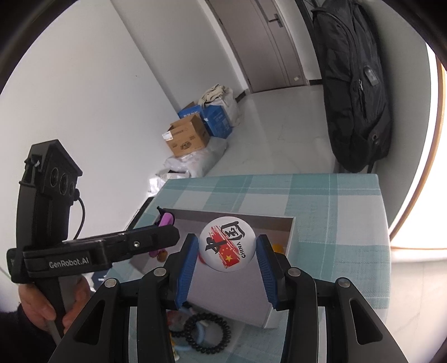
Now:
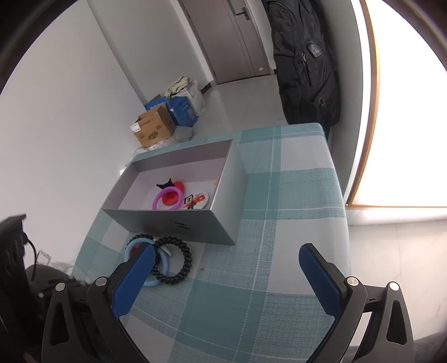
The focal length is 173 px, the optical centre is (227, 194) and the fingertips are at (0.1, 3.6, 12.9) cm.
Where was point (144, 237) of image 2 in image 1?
[183, 306]
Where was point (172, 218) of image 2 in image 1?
[220, 312]
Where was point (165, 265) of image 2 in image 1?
[201, 335]
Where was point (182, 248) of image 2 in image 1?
[222, 325]
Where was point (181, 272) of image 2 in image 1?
[218, 346]
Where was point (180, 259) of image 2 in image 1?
[218, 333]
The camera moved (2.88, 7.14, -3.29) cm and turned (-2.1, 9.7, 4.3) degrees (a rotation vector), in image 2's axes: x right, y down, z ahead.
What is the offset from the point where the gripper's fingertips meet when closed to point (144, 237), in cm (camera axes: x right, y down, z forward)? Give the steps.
Same point in image 1: (183, 306)
Lens distortion: too large to triangulate
Estimated depth: about 19.2 cm
Right of the camera: about -10.4 cm
Down from the camera: about 5.4 cm
Offset = (right, down, depth) - fingertips = (-10.4, 5.4, 19.2) - (0.1, 3.6, 12.9) = (-10.5, 1.8, 6.3) cm
Between the fingers? no
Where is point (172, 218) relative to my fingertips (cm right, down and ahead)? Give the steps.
Same point in image 1: (220, 312)
Lens distortion: too large to triangulate
Estimated depth: about 15.0 cm
Right of the camera: about -5.1 cm
Down from the camera: about 2.2 cm
Offset = (right, down, depth) - fingertips = (-5.1, 2.2, 15.0) - (0.1, 3.6, 12.9) = (-5.2, -1.4, 2.1) cm
Between the fingers? no
